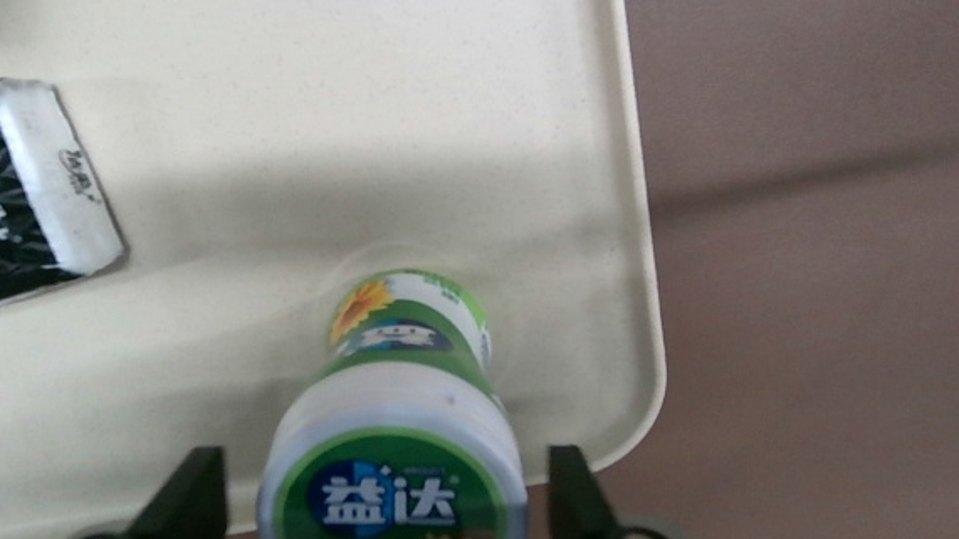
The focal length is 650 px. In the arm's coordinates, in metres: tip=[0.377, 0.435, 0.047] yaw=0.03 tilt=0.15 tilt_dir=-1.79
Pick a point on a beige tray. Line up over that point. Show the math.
Beige tray: at (392, 88)
Going straight down, the gripper lands at: (391, 461)
Gap right in the picture ~ -0.001 m
Gap up in the picture ~ 0.085 m
Picture right, in the arm's axes = (cos(yaw), sin(yaw)) = (cos(0.03), sin(0.03)) = (1.000, 0.030)
Picture up, in the arm's axes = (-sin(yaw), cos(yaw)) = (-0.030, 1.000)
Move = gap right * picture right + gap up * picture up = -0.001 * (1.000, 0.030) + 0.085 * (-0.030, 1.000) = (-0.004, 0.085) m
Target = tip + move = (0.377, 0.435) + (-0.004, 0.085) = (0.373, 0.520) m
Distance to move = sqrt((-0.004)**2 + 0.085**2) = 0.085 m
Lined up before the move (within 0.02 m)? 0.085 >= 0.02, so no
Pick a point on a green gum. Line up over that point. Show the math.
Green gum: at (392, 482)
Going straight down, the gripper lands at: (391, 461)
Gap right in the picture ~ 0.004 m
Gap up in the picture ~ 0.017 m, after correcting for the viewing angle (in raw pixels, the point is below the landing spot)
Picture right, in the arm's axes = (cos(yaw), sin(yaw)) = (cos(0.03), sin(0.03)) = (1.000, 0.030)
Picture up, in the arm's axes = (-sin(yaw), cos(yaw)) = (-0.030, 1.000)
Move = gap right * picture right + gap up * picture up = 0.004 * (1.000, 0.030) + 0.017 * (-0.030, 1.000) = (0.003, 0.017) m
Target = tip + move = (0.377, 0.435) + (0.003, 0.017) = (0.380, 0.452) m
Distance to move = sqrt(0.003**2 + 0.017**2) = 0.017 m
Lined up before the move (within 0.02 m)? 0.017 < 0.02, so yes
